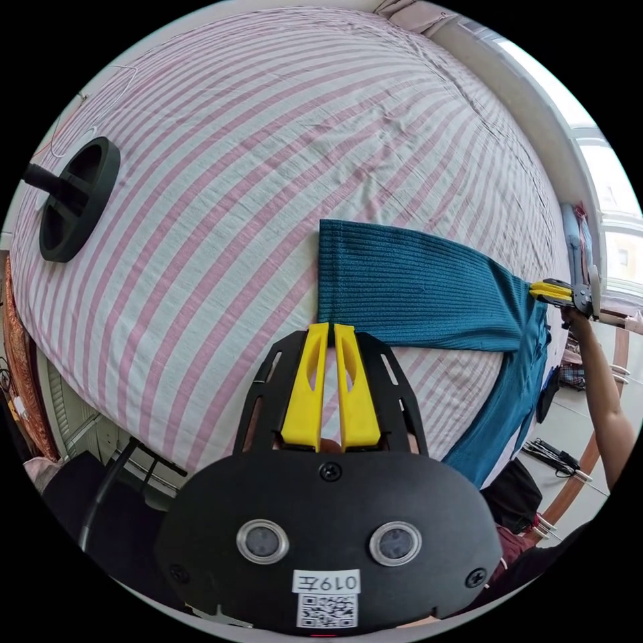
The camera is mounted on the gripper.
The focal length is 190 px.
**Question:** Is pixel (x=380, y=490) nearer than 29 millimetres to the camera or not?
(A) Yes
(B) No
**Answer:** B

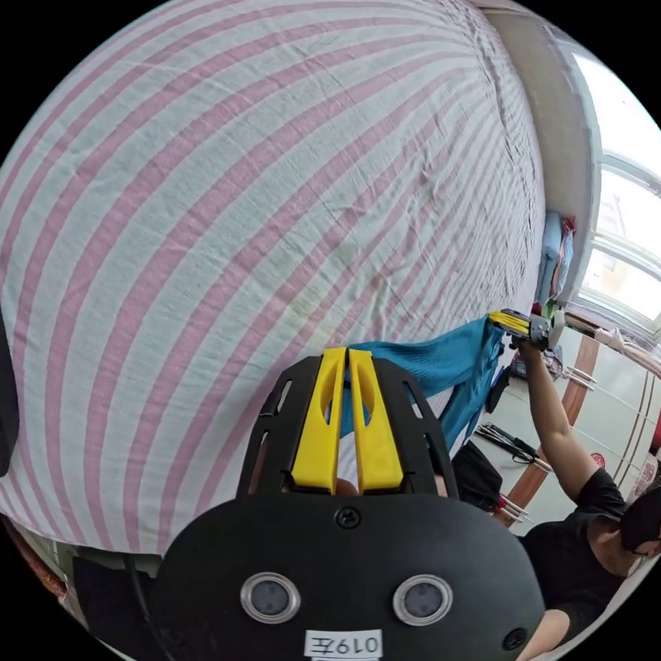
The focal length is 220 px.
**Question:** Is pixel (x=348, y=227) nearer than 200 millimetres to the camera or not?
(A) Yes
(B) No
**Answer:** A

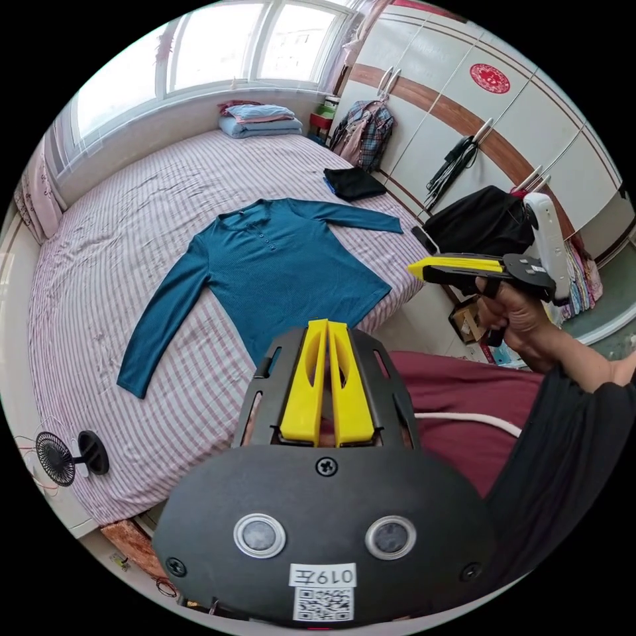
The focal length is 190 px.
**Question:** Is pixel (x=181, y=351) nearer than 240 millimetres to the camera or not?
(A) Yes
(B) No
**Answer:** B

